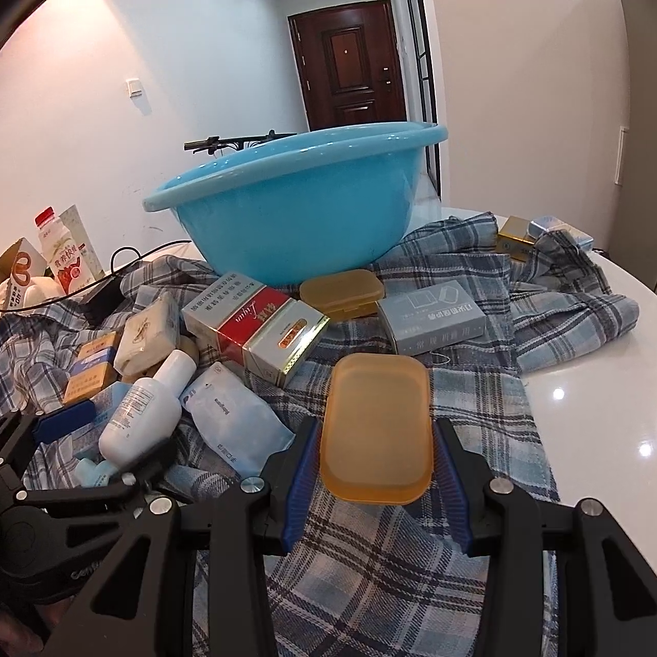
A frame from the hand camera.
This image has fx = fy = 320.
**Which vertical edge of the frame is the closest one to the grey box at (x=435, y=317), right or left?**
Right.

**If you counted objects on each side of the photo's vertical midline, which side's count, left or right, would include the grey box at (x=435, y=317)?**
Right.

